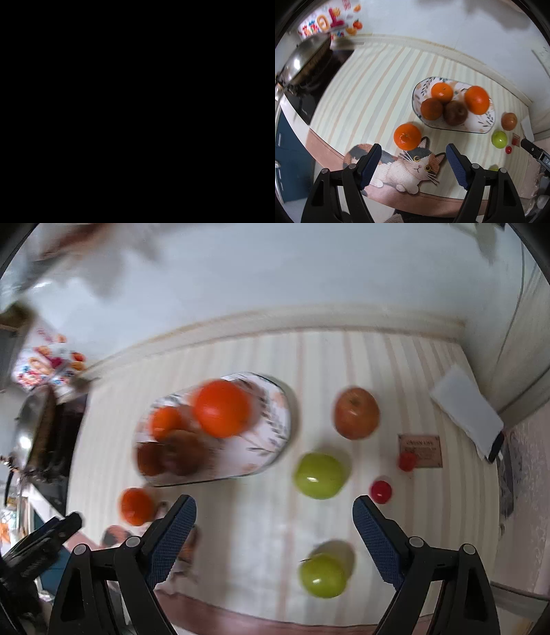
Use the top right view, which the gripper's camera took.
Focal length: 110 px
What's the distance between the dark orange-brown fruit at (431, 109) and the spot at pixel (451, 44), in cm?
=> Best guess: 28.5 centimeters.
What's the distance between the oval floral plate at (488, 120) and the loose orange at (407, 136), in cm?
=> Best guess: 26.3 centimeters.
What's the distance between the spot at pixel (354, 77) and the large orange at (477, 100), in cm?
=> Best guess: 40.6 centimeters.
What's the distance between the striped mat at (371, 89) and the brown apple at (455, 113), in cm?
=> Best guess: 25.9 centimeters.
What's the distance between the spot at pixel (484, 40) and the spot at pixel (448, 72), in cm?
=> Best guess: 19.6 centimeters.
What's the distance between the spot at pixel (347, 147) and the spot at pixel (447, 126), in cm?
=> Best guess: 29.3 centimeters.
